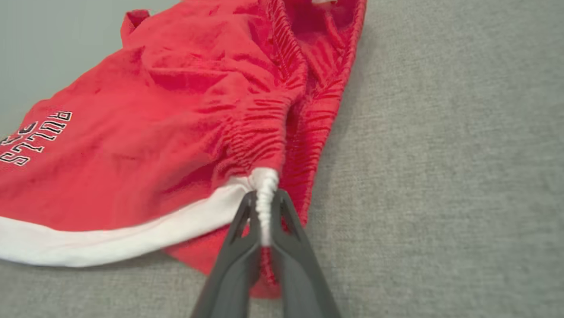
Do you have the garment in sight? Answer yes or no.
Yes

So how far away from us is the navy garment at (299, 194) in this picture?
This image doesn't seem to have a navy garment in it.

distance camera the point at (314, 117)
13.9 cm from the camera.

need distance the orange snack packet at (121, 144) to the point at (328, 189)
I can't spot any orange snack packet.

